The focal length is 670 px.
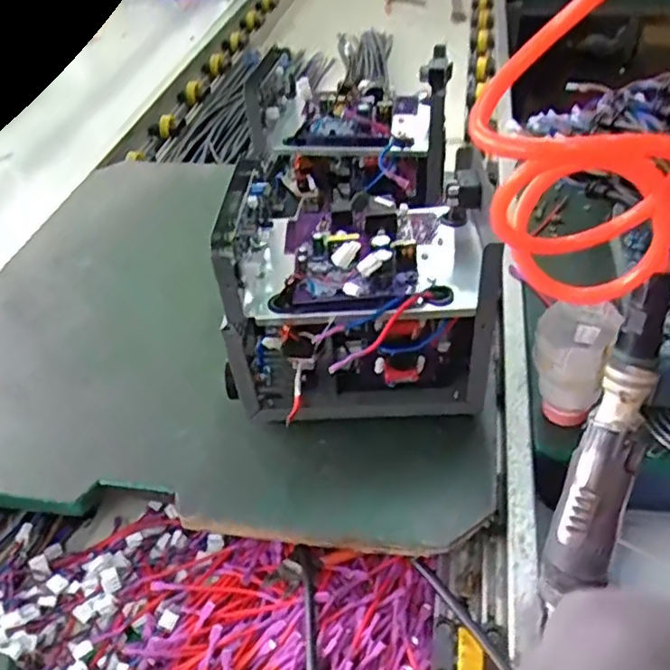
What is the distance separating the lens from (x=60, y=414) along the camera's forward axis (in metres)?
0.617

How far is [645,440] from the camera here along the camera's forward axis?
1.857 feet

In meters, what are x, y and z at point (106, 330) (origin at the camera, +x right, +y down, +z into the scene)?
(-0.250, -0.005, 0.728)

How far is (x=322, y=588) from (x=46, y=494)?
0.803ft

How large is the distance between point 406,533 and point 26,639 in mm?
316

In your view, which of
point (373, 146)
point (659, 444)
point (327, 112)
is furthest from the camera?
point (327, 112)

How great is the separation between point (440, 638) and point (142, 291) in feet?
1.708

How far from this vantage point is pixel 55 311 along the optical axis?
761 mm

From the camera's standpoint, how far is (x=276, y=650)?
514 mm

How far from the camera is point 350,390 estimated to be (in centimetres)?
61.5

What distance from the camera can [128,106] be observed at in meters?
1.304

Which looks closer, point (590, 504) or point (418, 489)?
point (590, 504)

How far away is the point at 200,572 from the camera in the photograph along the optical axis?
57.4 cm

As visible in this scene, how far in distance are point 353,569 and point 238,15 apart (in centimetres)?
148.6

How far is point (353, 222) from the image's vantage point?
57.4 centimetres

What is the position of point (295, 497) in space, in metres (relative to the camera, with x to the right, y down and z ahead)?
(-0.034, 0.138, 0.570)

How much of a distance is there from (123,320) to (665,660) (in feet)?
2.098

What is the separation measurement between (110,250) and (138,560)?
1.380 feet

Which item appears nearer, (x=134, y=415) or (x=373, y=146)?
(x=134, y=415)

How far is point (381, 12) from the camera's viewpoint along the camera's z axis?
1.791m

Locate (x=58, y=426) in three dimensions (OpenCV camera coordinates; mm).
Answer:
(-252, 83, 607)

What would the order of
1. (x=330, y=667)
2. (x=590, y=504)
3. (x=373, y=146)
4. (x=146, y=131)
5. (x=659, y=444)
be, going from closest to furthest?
(x=590, y=504) < (x=330, y=667) < (x=659, y=444) < (x=373, y=146) < (x=146, y=131)
